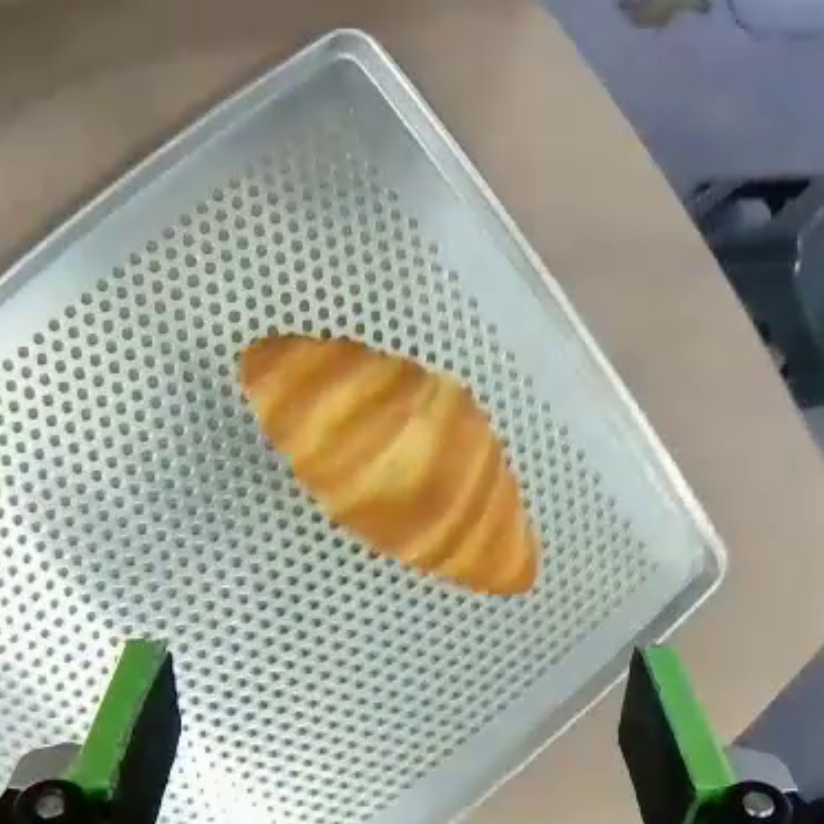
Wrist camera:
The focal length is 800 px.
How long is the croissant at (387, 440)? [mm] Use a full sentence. Taking its longest dimension, the croissant at (387, 440) measures about 115 mm.
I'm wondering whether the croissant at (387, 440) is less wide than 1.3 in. No
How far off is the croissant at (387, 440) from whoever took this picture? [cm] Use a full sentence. The distance from the camera to the croissant at (387, 440) is 27.8 cm.
